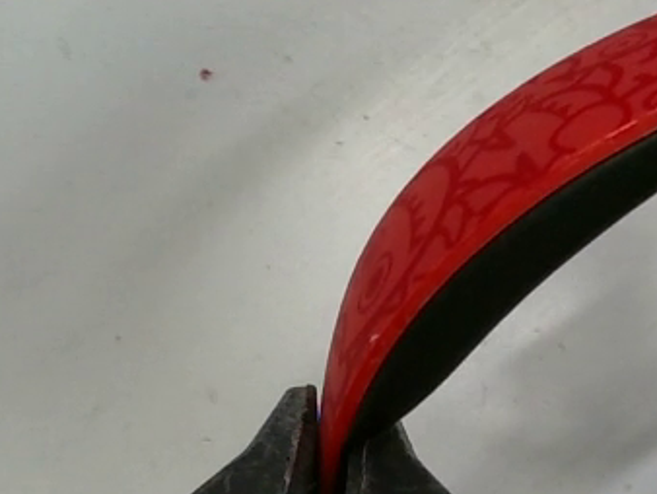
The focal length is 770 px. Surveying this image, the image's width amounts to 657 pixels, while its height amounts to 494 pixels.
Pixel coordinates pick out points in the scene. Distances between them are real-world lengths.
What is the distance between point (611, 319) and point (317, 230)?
0.125 meters

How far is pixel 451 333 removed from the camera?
0.345ft

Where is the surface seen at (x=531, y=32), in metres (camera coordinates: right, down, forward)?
(0.080, -0.084, 0.305)

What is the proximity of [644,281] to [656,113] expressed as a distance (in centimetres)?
23.2

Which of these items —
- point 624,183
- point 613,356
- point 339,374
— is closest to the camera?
point 624,183

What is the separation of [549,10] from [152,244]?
0.601 feet

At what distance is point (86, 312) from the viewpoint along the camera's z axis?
0.318 m

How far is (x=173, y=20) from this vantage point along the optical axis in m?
0.315

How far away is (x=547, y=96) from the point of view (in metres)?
0.106

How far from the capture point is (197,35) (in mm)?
315

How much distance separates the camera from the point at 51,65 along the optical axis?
0.319 metres

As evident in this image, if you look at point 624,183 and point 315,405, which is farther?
point 315,405

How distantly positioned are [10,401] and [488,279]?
0.903ft

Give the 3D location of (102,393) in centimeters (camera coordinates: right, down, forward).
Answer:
(-9.4, 6.1, 31.8)

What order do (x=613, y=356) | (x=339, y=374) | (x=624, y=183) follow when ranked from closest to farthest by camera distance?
1. (x=624, y=183)
2. (x=339, y=374)
3. (x=613, y=356)

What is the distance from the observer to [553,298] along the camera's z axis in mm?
305

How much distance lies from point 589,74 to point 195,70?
234 mm

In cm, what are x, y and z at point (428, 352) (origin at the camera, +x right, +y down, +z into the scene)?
(1.4, 1.5, 10.7)

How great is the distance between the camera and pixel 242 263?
12.35 inches

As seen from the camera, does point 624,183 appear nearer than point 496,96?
Yes

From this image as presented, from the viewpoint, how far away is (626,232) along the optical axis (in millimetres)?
302

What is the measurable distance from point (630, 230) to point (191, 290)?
179 mm

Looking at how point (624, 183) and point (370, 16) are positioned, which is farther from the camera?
point (370, 16)
